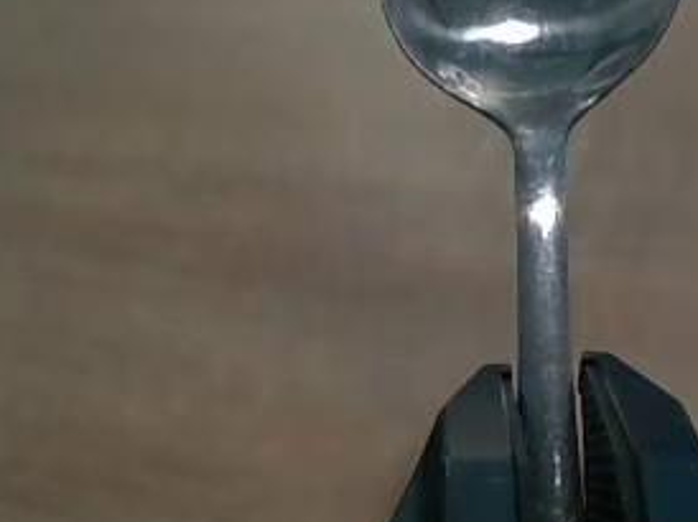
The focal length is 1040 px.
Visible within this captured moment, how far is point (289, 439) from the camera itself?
0.226 meters

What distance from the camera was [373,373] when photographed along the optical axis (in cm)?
23.5

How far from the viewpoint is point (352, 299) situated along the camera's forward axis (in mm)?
254

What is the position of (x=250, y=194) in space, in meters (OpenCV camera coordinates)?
(-0.027, -0.018, 0.295)

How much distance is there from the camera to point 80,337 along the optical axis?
26.6cm

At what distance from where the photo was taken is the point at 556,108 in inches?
4.81

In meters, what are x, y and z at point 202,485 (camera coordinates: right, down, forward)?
(-0.030, 0.047, 0.221)

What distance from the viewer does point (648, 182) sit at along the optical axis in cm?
27.1

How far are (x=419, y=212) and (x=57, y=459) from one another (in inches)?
4.17

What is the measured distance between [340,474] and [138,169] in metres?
0.138

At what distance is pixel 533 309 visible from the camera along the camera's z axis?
4.20 inches

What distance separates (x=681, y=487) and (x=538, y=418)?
0.017 metres

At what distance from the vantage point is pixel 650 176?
273 millimetres

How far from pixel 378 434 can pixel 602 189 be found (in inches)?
3.90

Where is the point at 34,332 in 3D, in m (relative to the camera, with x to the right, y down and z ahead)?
(-0.080, 0.018, 0.271)

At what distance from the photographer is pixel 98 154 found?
0.327m
